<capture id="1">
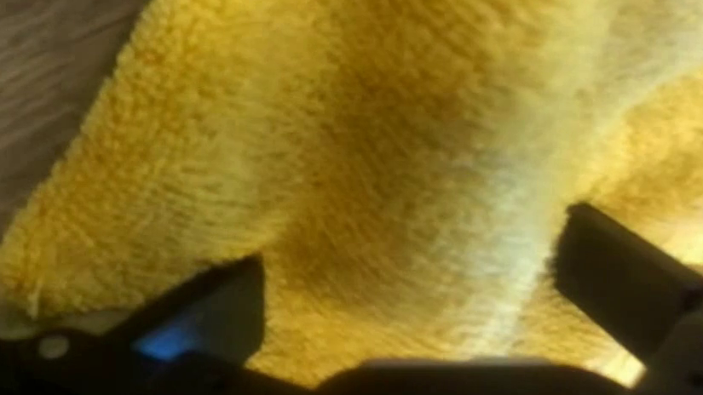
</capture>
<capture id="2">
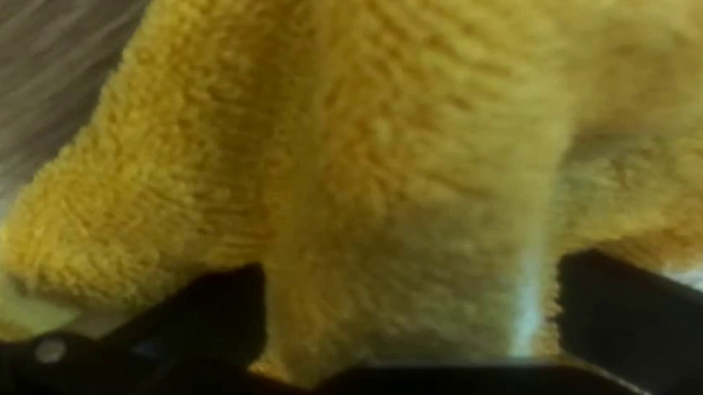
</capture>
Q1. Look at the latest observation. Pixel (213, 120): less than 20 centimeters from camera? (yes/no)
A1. yes

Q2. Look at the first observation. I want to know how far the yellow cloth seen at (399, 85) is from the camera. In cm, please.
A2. around 11.8 centimeters

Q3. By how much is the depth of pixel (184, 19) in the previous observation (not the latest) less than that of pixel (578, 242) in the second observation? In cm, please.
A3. 2.3 centimeters

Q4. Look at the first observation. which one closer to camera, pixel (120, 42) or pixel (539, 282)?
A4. pixel (120, 42)

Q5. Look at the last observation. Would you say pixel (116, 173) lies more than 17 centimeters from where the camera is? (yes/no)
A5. no

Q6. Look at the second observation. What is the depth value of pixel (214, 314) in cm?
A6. around 10.9 centimeters

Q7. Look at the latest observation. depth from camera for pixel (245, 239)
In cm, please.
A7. around 11.5 centimeters

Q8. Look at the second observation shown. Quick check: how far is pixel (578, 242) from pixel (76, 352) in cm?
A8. around 9.5 centimeters

